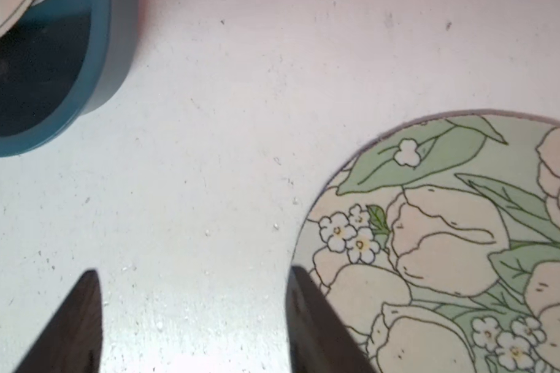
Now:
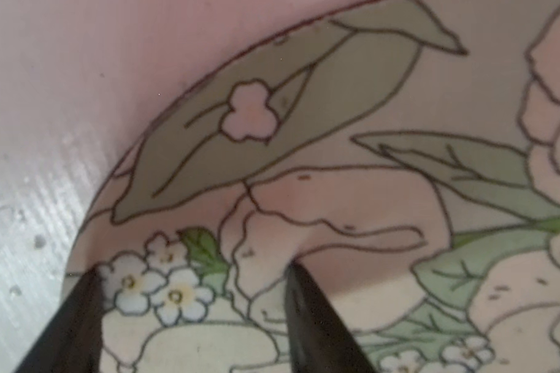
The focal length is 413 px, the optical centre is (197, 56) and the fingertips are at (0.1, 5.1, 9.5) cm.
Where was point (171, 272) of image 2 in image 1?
[359, 228]
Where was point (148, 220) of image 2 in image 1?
[353, 196]
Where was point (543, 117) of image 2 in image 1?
[550, 182]
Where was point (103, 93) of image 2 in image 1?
[345, 132]
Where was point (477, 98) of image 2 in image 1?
[515, 166]
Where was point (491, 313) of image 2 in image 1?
[539, 302]
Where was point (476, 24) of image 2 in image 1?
[510, 131]
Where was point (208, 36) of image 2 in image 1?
[392, 118]
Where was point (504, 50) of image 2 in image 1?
[525, 145]
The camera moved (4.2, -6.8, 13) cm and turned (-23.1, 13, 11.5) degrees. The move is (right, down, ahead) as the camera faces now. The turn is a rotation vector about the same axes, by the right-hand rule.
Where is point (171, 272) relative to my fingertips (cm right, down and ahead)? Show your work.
In image 1: (359, 228)
Lens distortion: small
Corrected for the turn = (359, 228) rotated by (23.1, -13, -11.5) degrees = (262, 26)
Parallax in y = 26 - 272 = -246 px
Pixels from centre = 26 - 56 = -30 px
Depth = (focal length · move down - pixels from centre · move ahead) / parallax = (413 · (-6.8) - (-30) · 13) / (-246) = (-2808.4 - (-390)) / (-246) = -2418.4 / (-246) = 9.8 cm
Right of the camera ≈ -0.6 cm
Down from the camera ≈ 4.8 cm
From the fingertips = (right, down, depth) - fingertips = (-0.6, 4.8, 9.8) - (0.1, 5.1, 9.5) = (-0.7, -0.3, 0.3) cm
Would closing now pinch that exact spot? yes
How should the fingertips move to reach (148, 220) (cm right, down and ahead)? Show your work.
In image 1: (353, 196)
Lens distortion: small
Corrected for the turn = (353, 196) rotated by (23.1, -13, -11.5) degrees = (255, 0)
Parallax in y = 0 - 220 = -220 px
Pixels from centre = 0 - 56 = -56 px
Depth = (focal length · move down - pixels from centre · move ahead) / parallax = (413 · (-6.8) - (-56) · 13) / (-220) = (-2808.4 - (-728)) / (-220) = -2080.4 / (-220) = 9.5 cm
Right of the camera ≈ -1.1 cm
Down from the camera ≈ 3.5 cm
From the fingertips = (right, down, depth) - fingertips = (-1.1, 3.5, 9.5) - (0.1, 5.1, 9.5) = (-1.2, -1.6, 0.0) cm
Would closing now pinch that exact spot? maybe
